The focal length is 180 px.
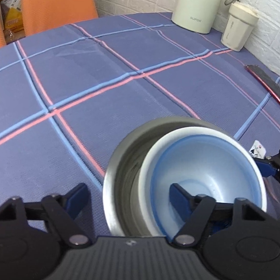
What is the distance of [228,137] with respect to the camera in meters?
0.141

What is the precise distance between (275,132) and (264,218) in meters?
0.266

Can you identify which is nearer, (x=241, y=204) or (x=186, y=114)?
(x=241, y=204)

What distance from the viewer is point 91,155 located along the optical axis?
0.579ft

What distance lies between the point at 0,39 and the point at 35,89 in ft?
1.918

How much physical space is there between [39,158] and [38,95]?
9.9cm

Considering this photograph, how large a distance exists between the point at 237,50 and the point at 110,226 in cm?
55.6

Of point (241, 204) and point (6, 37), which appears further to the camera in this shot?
point (6, 37)

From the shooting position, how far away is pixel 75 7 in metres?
0.652

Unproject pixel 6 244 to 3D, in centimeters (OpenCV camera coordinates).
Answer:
(-5.0, 3.9, 4.5)

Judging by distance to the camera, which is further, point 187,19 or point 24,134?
point 187,19

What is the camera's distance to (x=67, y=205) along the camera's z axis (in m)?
0.095

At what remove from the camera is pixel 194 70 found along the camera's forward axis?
304mm

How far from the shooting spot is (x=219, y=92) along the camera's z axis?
0.918 feet

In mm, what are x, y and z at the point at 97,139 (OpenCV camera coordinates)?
(-45, -1, 188)

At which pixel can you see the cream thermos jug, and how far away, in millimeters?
[198, 5], 387 millimeters

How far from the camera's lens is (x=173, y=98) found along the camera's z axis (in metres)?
0.247

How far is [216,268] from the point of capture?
0.043 m
